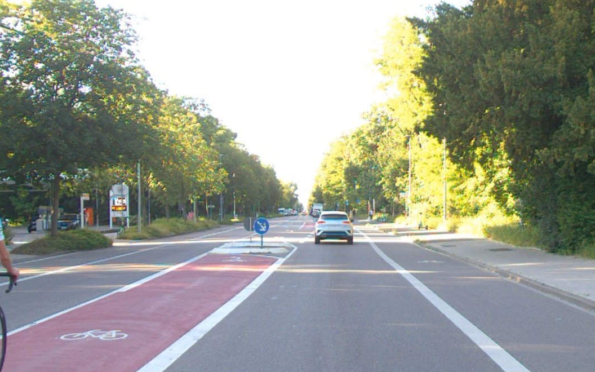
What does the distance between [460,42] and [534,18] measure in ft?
8.77

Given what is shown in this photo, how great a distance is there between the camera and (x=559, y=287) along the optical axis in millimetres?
16517

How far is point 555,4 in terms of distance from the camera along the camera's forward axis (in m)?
25.2

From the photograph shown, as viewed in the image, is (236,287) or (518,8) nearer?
(236,287)

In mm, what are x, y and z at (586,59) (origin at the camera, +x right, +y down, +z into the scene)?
(7895, -3302, 24313)

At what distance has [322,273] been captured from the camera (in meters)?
22.4

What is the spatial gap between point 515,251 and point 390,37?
170 ft

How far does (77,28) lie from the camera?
43987 millimetres

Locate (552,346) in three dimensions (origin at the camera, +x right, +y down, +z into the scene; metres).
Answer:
(2.87, 1.72, 10.03)

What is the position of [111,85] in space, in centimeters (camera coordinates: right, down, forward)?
(-791, -408, 3998)

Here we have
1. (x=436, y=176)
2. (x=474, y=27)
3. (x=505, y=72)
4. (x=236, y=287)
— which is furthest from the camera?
(x=436, y=176)

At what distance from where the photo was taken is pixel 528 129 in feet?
82.3

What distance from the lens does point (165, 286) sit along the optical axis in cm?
1866

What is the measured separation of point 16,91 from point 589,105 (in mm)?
28081

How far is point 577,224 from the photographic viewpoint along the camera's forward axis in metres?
26.5

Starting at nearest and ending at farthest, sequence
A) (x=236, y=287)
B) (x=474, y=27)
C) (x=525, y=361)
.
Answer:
(x=525, y=361) < (x=236, y=287) < (x=474, y=27)

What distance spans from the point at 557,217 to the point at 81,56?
22.3 m

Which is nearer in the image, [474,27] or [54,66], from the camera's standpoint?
[474,27]

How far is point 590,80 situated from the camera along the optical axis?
23.2 m

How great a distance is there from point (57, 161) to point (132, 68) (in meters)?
5.73

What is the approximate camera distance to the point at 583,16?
25.6 m

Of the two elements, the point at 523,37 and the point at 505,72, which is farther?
the point at 523,37

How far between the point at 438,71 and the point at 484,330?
17.5 metres
